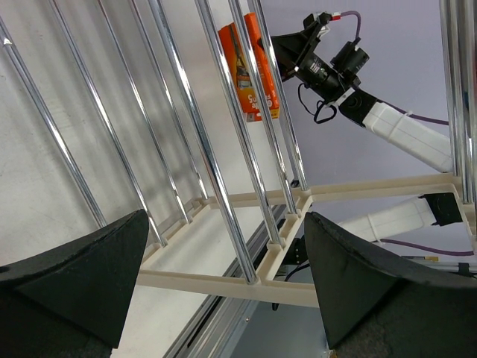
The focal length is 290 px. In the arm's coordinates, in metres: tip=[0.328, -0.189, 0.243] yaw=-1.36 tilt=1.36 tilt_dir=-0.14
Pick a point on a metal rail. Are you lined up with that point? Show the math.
Metal rail: pixel (257, 83)
Spot straight below the gripper: (25, 235)
Offset right in the picture ≈ 0.097 m
Offset up in the picture ≈ 0.147 m
Picture right, in the arm's axes = (cos(yaw), sin(yaw)) = (cos(-1.36), sin(-1.36)) = (0.209, -0.978)
Picture up, in the arm's axes = (-sin(yaw), cos(yaw)) = (0.978, 0.209)
Move = offset right · picture right + offset up · picture up = 0.097 · (0.209, -0.978) + 0.147 · (0.978, 0.209) = (0.164, -0.064) m
Goal = tip + move = (0.328, -0.189) + (0.164, -0.064) = (0.492, -0.253) m
Length of the move = √(0.164² + (-0.064)²) = 0.176 m
Lined up (within 0.02 m)? 0.176 ≥ 0.02, so no
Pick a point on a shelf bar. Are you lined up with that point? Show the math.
Shelf bar: pixel (85, 74)
Spot straight below the gripper: (25, 235)
Offset right in the picture ≈ 0.014 m
Offset up in the picture ≈ 0.173 m
Picture right, in the arm's axes = (cos(yaw), sin(yaw)) = (cos(-1.36), sin(-1.36)) = (0.209, -0.978)
Picture up, in the arm's axes = (-sin(yaw), cos(yaw)) = (0.978, 0.209)
Move = offset right · picture right + offset up · picture up = 0.014 · (0.209, -0.978) + 0.173 · (0.978, 0.209) = (0.172, 0.022) m
Goal = tip + move = (0.328, -0.189) + (0.172, 0.022) = (0.500, -0.167) m
Length of the move = √(0.172² + 0.022²) = 0.173 m
Lined up (within 0.02 m)? 0.173 ≥ 0.02, so no
